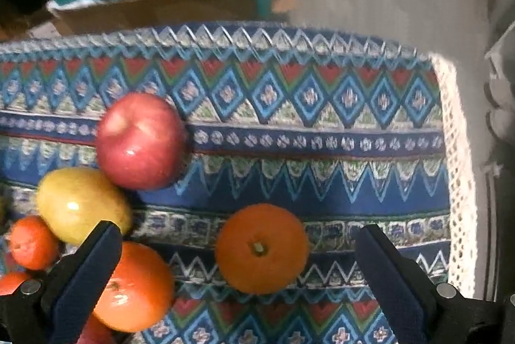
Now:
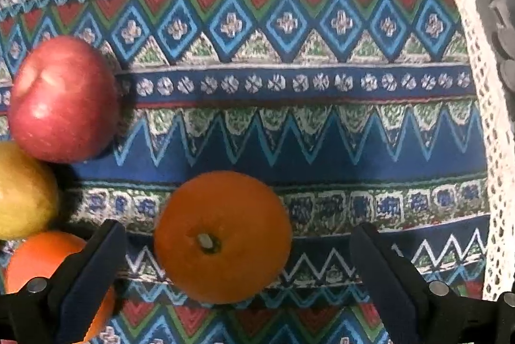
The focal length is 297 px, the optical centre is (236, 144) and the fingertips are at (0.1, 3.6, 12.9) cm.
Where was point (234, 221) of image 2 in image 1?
[276, 235]
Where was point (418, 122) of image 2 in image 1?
[399, 174]
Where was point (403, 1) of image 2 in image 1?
[397, 81]
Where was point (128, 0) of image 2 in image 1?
[188, 64]
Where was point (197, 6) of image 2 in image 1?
[243, 77]
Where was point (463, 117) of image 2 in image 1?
[434, 170]
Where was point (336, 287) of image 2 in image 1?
[336, 289]
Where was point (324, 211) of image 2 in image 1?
[329, 235]
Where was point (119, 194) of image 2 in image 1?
[178, 216]
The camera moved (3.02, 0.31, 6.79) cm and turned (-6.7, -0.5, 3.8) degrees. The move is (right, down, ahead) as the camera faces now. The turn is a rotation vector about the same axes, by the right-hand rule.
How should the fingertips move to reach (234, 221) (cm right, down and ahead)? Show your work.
Same point in image 1: (276, 235)
Lens distortion: small
With the camera's turn undone = (276, 235) rotated by (6.7, 0.5, -3.8) degrees = (282, 195)
Disparity in x = 282 - 234 = 48 px
Pixels from centre = 282 - 236 = 46 px
Depth = (focal length * move right - pixels from centre * move ahead) / disparity = (297 * 3.02 - 46 * 6.79) / 48 = (896.94 - 312.34) / 48 = 584.6 / 48 = 12.2 cm
Right of the camera = (x - centre x) * depth / focal length = (234 - 236) * 12.2 / 297 = -0.1 cm
Down from the camera = (y - centre y) * depth / focal length = (221 - 144) * 12.2 / 297 = 3.2 cm
From the fingertips = (right, down, depth) - fingertips = (-0.1, 3.2, 12.2) - (0.1, 3.6, 12.9) = (-0.2, -0.4, -0.7) cm
Between the fingers? yes
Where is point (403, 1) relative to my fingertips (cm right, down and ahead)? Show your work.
Same point in image 1: (397, 81)
Lens distortion: too large to triangulate
Depth ≈ 16.7 cm
Right of the camera ≈ 11.7 cm
Down from the camera ≈ -10.1 cm
From the fingertips = (right, down, depth) - fingertips = (11.7, -10.1, 16.7) - (0.1, 3.6, 12.9) = (11.6, -13.7, 3.8) cm
Between the fingers? no
